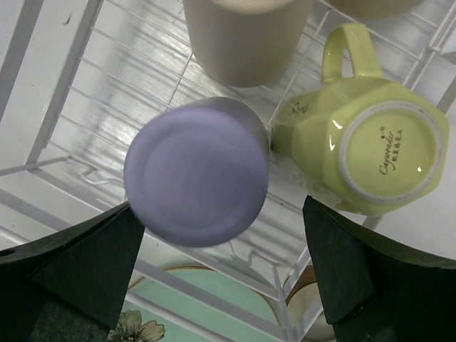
Which direction, as seen by the camera, would carry the yellow-green mug away from the tan cup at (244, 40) rather than toward it: left or right? right
Suppose the image is mirrored top-to-bottom; is the yellow-green mug then positioned lower in it than the tan cup? no
After a horizontal flip of this photo, the yellow-green mug would be on which side of the gripper: right or left? left
For a loop over y counting down from height-1 in top-left-origin pixel coordinates, which is reached first, the yellow-green mug or the tan cup? the yellow-green mug
